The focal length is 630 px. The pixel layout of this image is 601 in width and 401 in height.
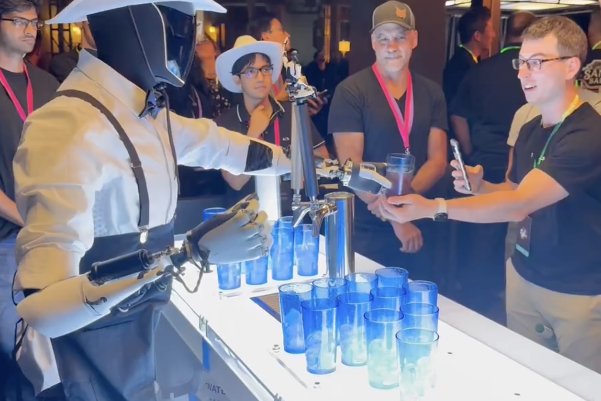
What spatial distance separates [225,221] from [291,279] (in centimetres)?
57

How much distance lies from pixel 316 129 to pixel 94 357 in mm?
1389

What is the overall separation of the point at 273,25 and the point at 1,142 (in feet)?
3.98

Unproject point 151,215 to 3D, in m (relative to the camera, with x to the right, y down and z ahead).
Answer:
(-0.27, 0.03, 1.14)

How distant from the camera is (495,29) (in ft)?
12.2

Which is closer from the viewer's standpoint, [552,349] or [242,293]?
[242,293]

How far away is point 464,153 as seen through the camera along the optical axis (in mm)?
3178

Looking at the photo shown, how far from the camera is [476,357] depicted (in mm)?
1102

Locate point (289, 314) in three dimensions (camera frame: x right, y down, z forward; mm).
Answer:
(-19, 199, 1101)

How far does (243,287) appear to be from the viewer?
1475 mm

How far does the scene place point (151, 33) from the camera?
3.63 ft

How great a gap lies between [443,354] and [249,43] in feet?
4.36

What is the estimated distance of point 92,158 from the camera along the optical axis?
103 cm

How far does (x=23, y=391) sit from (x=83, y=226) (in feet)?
5.56

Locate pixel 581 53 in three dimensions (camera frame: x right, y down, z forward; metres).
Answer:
(0.77, -0.40, 1.74)

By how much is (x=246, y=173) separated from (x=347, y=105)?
0.94 m

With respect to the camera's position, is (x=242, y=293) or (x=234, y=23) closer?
(x=242, y=293)

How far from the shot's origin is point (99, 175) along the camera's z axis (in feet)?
3.40

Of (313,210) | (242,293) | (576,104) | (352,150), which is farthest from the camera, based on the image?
(352,150)

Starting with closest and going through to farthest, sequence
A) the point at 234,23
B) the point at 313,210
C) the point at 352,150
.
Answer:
the point at 313,210
the point at 352,150
the point at 234,23

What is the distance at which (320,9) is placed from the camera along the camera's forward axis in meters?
4.29

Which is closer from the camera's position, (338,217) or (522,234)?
(338,217)

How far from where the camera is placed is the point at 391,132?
2.31 metres
